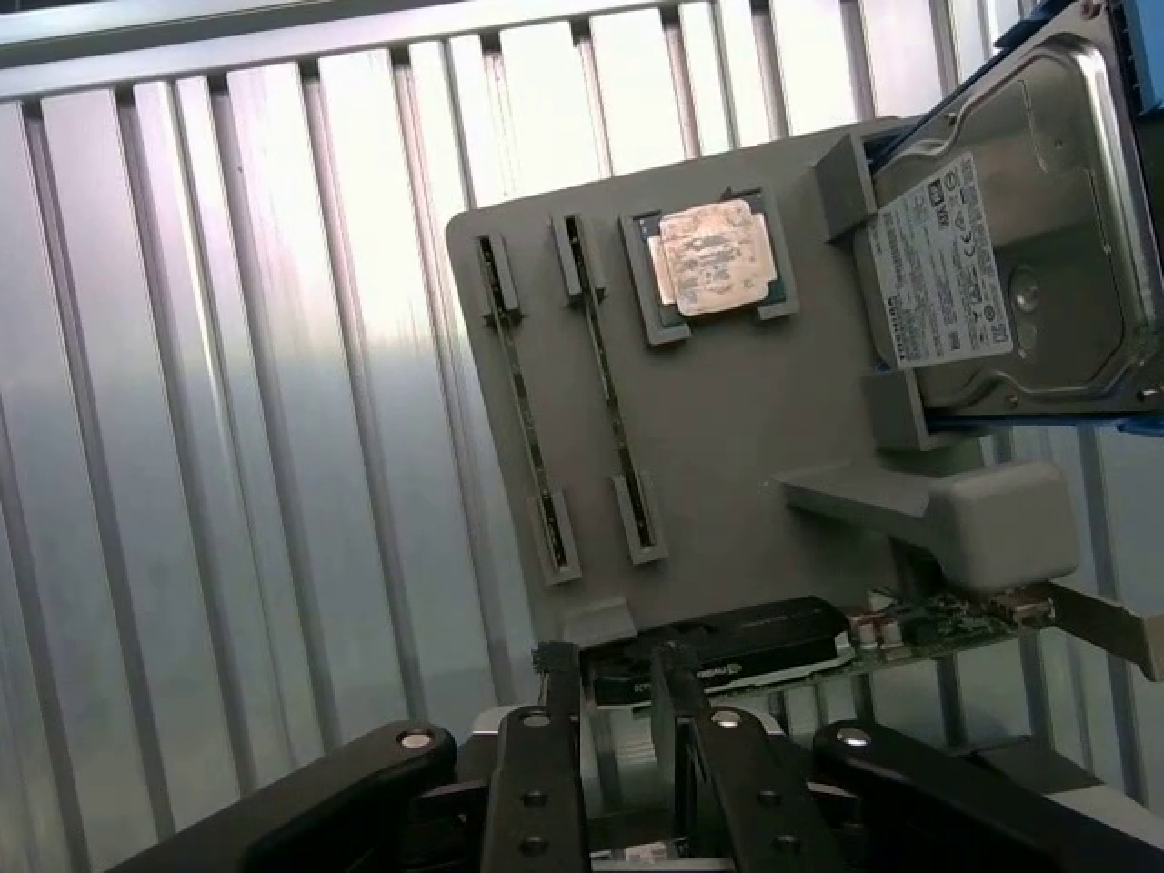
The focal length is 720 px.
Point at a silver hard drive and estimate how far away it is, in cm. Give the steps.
Pixel: (1008, 259)
Edges: (976, 83), (1036, 416)
Span in the image = √((1036 - 976)² + (416 - 83)²) = 338 px
True span ≈ 9.9 cm
Distance from the camera = focal length · true span / span in the image = 720 · 9.9 / 338 = 21.1 cm
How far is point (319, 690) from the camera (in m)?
0.314
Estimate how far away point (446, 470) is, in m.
0.314
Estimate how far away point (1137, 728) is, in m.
0.329
